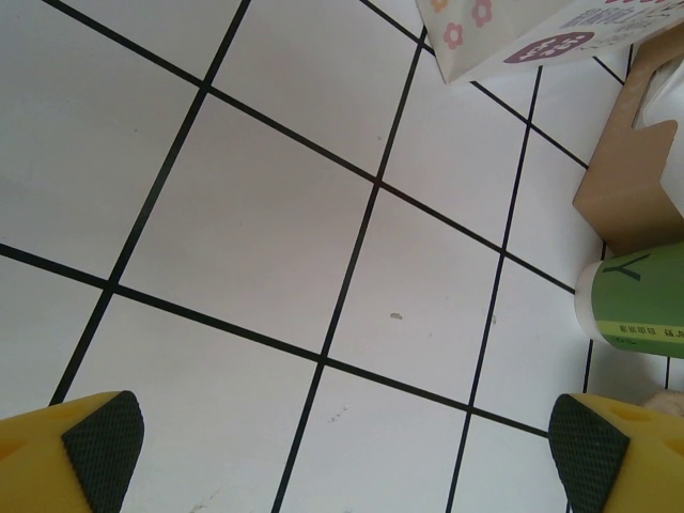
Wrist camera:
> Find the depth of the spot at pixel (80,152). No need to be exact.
roughly 7 inches
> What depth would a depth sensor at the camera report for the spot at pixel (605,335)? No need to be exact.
roughly 11 inches
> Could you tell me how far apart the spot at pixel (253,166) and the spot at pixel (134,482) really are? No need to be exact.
roughly 6 inches
